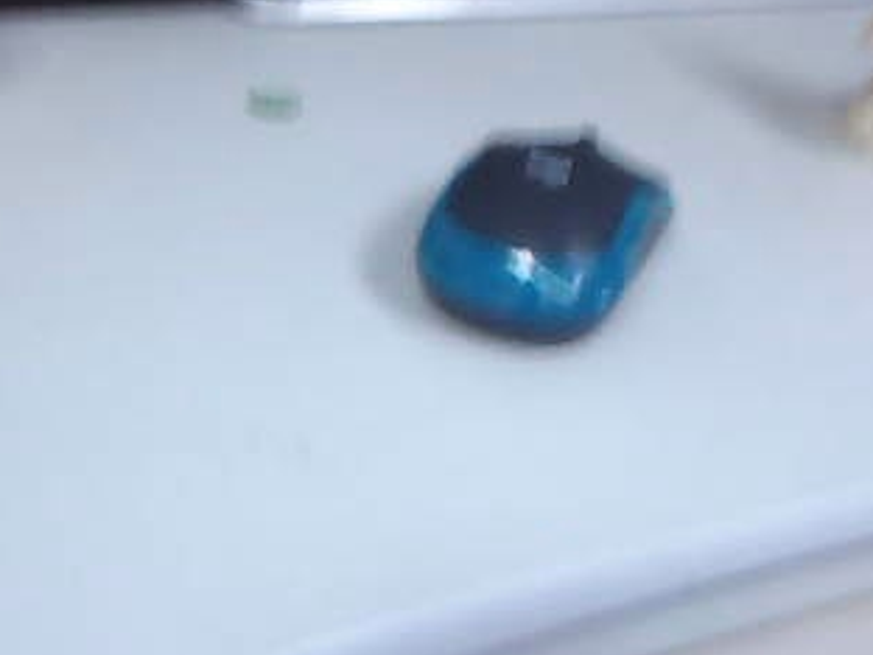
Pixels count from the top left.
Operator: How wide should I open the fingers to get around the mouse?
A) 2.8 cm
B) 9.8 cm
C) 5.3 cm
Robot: C
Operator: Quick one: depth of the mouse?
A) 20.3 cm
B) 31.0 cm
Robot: B
